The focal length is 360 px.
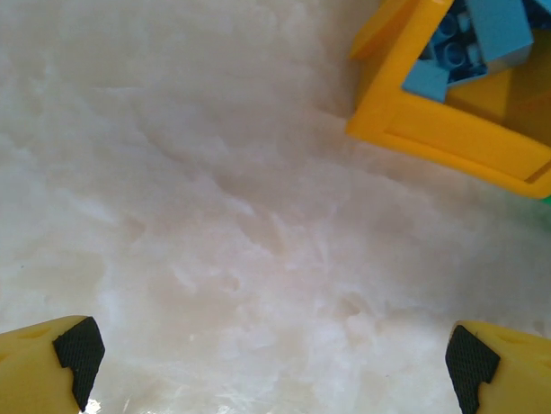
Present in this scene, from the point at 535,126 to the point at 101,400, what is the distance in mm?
271

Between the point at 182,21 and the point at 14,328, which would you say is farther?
the point at 182,21

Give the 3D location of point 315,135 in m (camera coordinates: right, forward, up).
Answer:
(0.022, 0.196, 0.039)

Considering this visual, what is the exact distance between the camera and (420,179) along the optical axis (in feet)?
0.69

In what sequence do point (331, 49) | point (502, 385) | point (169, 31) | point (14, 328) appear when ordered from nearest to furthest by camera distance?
point (502, 385)
point (14, 328)
point (169, 31)
point (331, 49)

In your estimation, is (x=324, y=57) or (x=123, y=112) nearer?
(x=123, y=112)

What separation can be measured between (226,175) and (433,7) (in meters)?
0.11

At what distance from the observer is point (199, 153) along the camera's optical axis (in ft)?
0.59

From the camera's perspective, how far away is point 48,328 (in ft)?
0.27

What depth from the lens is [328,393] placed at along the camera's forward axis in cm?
19.0

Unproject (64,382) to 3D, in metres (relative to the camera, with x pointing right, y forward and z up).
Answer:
(-0.048, 0.079, -0.040)

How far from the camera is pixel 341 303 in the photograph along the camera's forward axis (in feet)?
0.64

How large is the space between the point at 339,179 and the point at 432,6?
0.09 metres

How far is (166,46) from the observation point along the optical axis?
7.03 inches

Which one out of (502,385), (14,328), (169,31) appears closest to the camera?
(502,385)

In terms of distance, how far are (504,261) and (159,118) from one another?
22.2cm

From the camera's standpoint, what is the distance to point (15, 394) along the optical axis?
0.07 meters

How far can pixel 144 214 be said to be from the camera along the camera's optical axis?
0.17 metres

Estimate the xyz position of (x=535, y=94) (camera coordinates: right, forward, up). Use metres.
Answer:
(0.153, 0.208, 0.066)

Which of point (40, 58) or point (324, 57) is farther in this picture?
point (324, 57)

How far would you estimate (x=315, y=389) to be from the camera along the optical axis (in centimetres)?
18.8

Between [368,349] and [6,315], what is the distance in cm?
18.1

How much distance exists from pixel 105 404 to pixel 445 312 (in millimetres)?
189
